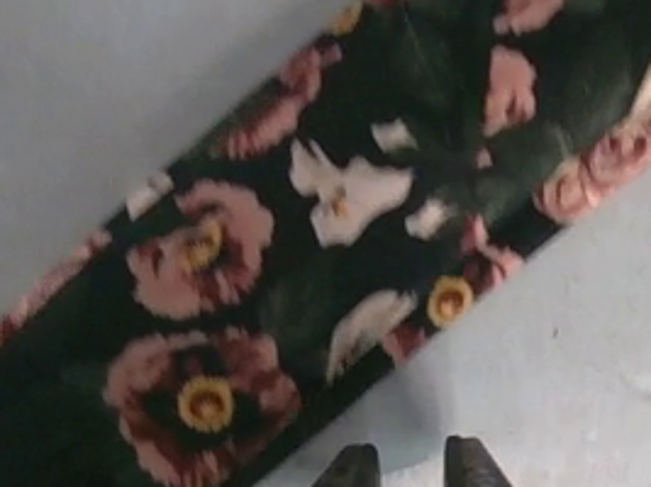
What's the camera depth reading for the surface at (240,449)? In cm, please. Answer in a sentence.
I'd estimate 13.2 centimeters.

What's the camera depth reading for the surface at (579,461)? In cm, please. Tell me briefly.
16.2 centimeters.

What is the distance between the camera and the surface at (454,249)? In cm, please. Answer in a sentence.
The surface at (454,249) sits about 13.3 centimeters away.

